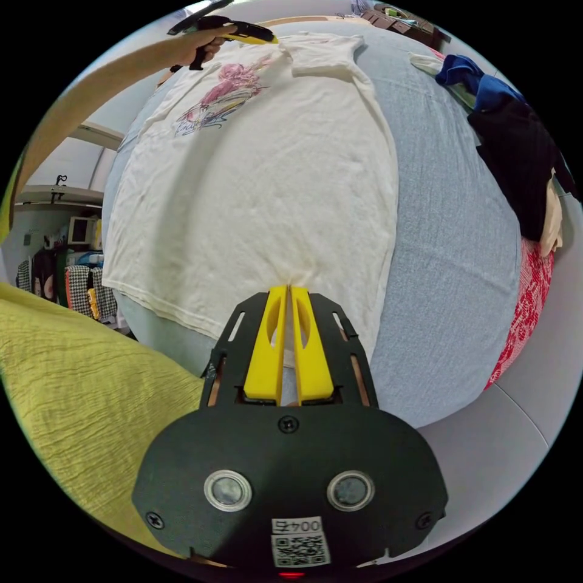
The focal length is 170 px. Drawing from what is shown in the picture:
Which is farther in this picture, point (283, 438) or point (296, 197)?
point (296, 197)

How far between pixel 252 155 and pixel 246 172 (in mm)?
29

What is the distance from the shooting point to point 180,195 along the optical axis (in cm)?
21.2

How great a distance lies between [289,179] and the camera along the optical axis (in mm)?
177

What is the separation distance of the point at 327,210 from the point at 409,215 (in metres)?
0.098

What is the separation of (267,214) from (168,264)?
0.186m

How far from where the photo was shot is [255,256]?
200 millimetres

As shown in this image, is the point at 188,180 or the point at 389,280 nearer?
the point at 389,280

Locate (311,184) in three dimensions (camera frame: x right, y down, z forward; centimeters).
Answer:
(2.2, -13.0, 17.3)

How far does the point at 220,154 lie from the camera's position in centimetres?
18.9

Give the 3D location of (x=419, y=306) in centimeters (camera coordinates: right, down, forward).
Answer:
(15.1, 1.3, 16.9)

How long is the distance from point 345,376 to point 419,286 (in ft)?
0.549

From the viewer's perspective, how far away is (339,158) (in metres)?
0.160

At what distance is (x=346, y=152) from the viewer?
15.7cm

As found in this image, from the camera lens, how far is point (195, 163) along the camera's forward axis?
20.0 centimetres

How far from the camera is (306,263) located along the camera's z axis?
18.8cm

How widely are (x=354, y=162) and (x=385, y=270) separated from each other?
0.134 m

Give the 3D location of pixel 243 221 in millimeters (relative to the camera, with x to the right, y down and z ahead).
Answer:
(-63, -93, 197)

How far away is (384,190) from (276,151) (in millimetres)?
146

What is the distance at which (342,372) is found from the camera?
0.067 m

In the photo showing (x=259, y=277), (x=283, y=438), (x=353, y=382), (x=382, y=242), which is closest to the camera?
(x=283, y=438)

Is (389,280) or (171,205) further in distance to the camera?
(171,205)

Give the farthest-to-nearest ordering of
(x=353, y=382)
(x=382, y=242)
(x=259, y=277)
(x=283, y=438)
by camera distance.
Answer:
(x=259, y=277) → (x=382, y=242) → (x=353, y=382) → (x=283, y=438)
